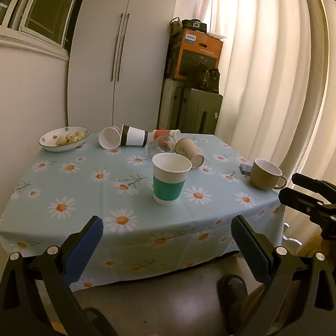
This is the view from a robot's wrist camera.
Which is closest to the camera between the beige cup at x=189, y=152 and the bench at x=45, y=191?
The bench.
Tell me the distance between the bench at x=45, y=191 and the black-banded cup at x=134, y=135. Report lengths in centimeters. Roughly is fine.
Roughly 33 cm.
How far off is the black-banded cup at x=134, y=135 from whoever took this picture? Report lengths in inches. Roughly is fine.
Roughly 20 in.
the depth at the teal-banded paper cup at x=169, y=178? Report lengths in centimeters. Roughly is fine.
Roughly 28 cm.
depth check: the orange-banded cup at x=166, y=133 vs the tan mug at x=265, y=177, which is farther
The orange-banded cup.
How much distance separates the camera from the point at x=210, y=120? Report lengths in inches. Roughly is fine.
Roughly 54 in.
